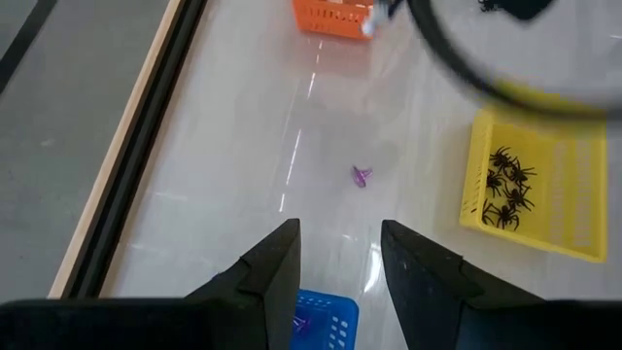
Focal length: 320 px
Prompt: Identify the direction, left or right, in which the yellow basket seen at (x=562, y=149) must move to be horizontally centred in the picture. Format: JSON
Response: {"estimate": "left"}

Prompt: Getting the yellow basket seen at (x=562, y=149) to the blue basket seen at (x=327, y=312) means moving it which way on screen, right or left? Format: JSON
Response: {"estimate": "left"}

Prompt: The yellow basket seen at (x=562, y=149) is the goal: which vertical direction on screen gets the blue basket seen at (x=327, y=312) there? Format: JSON
Response: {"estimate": "up"}

